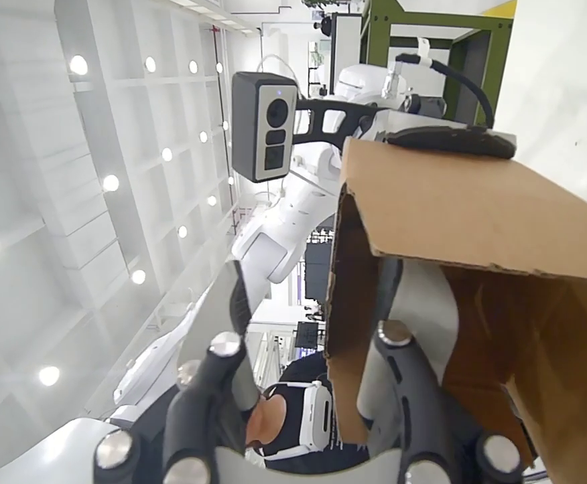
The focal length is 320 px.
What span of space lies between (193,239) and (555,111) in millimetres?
6031

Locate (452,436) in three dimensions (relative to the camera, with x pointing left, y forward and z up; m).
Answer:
(-0.033, 0.061, -0.041)

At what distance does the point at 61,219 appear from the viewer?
379.4 centimetres

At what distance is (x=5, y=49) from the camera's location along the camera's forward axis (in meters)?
3.197

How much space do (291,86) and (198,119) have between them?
248.58 inches

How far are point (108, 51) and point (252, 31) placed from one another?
259.3 cm

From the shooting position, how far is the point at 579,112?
0.301 m

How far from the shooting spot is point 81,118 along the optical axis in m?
4.273

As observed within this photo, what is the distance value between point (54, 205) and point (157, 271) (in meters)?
1.730

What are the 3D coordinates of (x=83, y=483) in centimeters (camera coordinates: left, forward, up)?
(18.8, 27.1, -21.3)

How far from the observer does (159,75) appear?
16.629 ft

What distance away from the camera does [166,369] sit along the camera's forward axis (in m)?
0.448

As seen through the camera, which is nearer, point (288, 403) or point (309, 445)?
point (309, 445)

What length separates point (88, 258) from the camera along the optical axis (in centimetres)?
410.7

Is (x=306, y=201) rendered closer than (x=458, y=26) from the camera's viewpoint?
Yes

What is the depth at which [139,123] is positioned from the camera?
4.737m

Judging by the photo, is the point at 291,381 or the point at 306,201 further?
the point at 291,381

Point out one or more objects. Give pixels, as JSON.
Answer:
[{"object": "carton", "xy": [494, 217]}]
